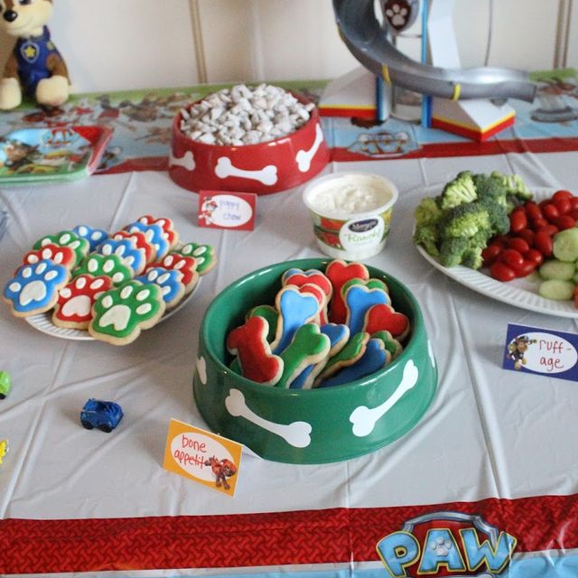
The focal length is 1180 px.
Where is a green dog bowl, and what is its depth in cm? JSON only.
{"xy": [313, 408], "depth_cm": 107.1}
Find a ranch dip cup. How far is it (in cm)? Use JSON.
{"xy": [350, 213], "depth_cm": 134.6}
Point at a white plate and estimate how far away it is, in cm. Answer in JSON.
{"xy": [84, 336], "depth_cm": 123.2}
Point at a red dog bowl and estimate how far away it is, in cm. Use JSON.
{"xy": [248, 161], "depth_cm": 148.8}
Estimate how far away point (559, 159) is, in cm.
157.8
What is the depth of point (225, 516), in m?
1.062
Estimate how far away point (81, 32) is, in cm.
191.6
